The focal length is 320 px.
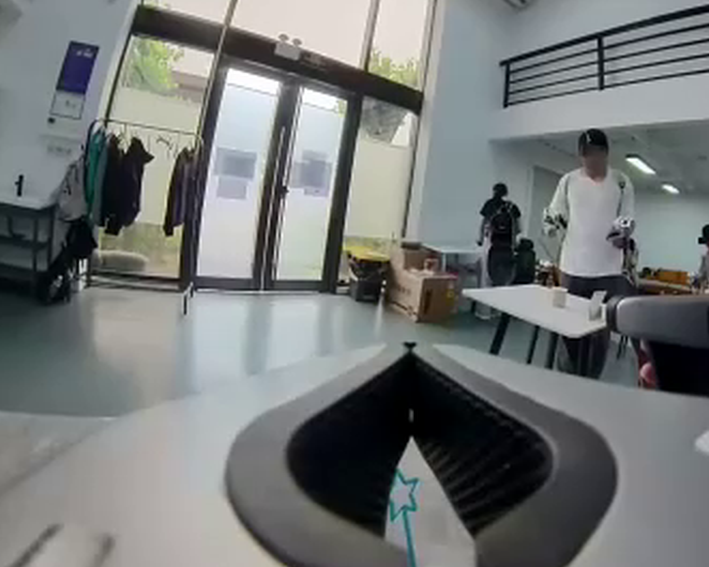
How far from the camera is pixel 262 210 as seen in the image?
11.065ft

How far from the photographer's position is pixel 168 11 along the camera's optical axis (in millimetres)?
2267

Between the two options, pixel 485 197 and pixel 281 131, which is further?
pixel 485 197

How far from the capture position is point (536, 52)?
3.124m

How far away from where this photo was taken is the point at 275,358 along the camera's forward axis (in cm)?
235.1

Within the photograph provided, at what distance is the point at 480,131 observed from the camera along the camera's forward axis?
386.9 cm

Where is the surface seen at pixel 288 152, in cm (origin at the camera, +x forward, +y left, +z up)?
(329.1, 75.3, 137.3)

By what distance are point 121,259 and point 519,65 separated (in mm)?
5513

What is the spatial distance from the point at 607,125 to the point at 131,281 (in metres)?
5.151

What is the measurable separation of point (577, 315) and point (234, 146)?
3.256 m

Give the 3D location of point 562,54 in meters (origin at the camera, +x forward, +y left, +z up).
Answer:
(2.886, -2.679, 2.834)

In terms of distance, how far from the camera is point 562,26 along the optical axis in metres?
2.779

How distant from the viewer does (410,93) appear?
3571mm

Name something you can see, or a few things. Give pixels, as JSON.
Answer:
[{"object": "star stick", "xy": [412, 563]}]

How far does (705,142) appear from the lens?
2.266 metres

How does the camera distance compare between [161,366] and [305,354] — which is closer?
[161,366]

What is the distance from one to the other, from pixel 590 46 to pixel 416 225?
10.575 ft
